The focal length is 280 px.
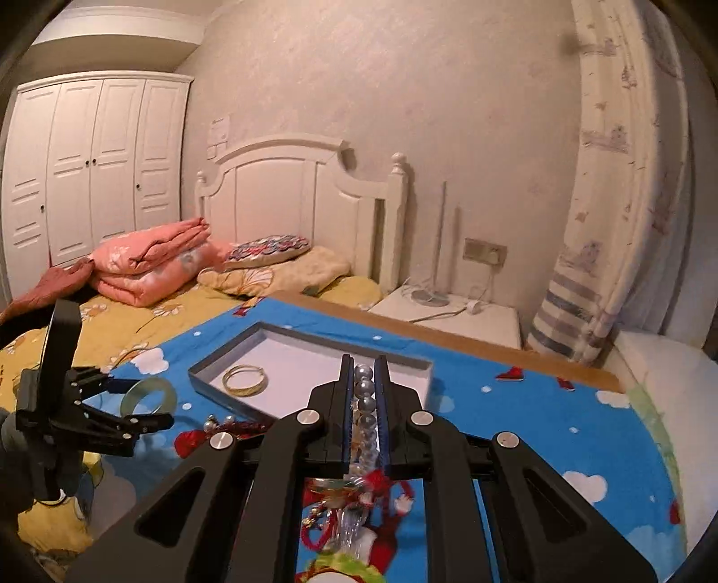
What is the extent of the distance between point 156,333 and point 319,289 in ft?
2.088

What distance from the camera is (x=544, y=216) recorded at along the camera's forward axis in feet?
2.864

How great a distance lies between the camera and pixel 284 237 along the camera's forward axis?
3.874ft

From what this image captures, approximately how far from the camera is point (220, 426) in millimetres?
263

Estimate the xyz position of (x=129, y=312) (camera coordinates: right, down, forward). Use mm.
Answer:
(-926, 63, 817)

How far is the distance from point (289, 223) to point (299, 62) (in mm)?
969

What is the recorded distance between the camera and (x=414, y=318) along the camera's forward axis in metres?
0.905

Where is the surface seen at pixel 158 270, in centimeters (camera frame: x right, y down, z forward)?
(-84.0, -10.8, 92.4)

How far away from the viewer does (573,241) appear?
24.27 inches

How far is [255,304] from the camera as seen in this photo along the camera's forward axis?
0.578m

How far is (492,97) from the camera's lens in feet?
2.643

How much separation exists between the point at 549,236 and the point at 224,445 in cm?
116.4

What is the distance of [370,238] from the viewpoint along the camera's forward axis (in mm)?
1197

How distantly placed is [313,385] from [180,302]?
2.876 ft

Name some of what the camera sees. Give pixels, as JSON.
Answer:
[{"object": "pearl necklace", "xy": [366, 404]}]

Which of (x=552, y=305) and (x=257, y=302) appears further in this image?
(x=552, y=305)

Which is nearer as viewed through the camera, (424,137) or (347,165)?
(424,137)

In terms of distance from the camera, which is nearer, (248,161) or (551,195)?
(551,195)
